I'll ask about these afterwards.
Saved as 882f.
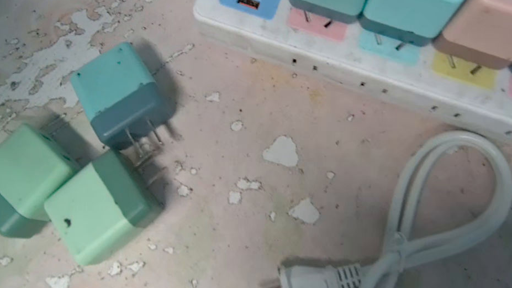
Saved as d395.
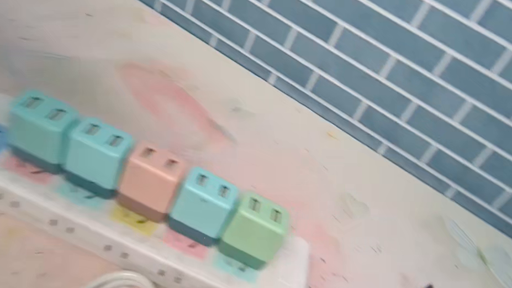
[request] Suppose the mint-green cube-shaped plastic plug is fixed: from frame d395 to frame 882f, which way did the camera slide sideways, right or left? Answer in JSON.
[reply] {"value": "right"}
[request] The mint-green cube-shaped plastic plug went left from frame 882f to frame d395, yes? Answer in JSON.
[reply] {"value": "no"}
